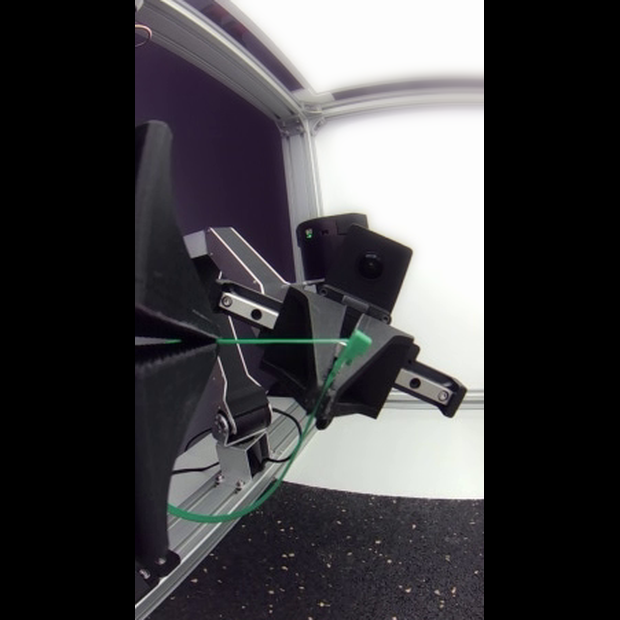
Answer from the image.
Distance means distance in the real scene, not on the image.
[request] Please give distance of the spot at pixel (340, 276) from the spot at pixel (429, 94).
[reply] About 72.1 cm
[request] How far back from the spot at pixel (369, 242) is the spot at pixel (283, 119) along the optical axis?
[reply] About 51.6 cm
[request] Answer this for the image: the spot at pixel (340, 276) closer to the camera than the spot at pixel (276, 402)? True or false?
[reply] True
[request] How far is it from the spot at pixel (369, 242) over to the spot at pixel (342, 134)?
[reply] About 68.9 cm
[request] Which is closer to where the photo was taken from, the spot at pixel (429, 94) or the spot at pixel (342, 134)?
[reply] The spot at pixel (429, 94)
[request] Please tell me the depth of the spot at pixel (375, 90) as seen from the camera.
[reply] About 63.3 cm
